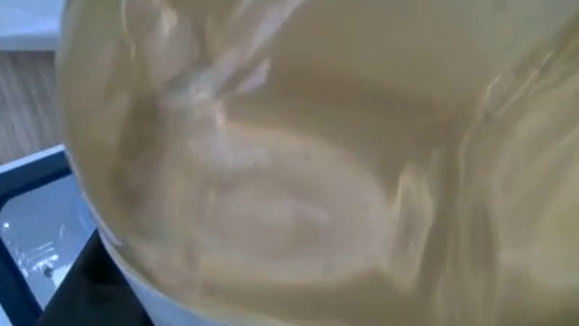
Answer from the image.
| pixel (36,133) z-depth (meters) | 0.272 |
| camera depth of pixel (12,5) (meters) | 0.243 |
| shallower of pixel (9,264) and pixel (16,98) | pixel (9,264) |
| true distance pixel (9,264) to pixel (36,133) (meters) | 0.118 |
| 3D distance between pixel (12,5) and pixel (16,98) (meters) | 0.054 |
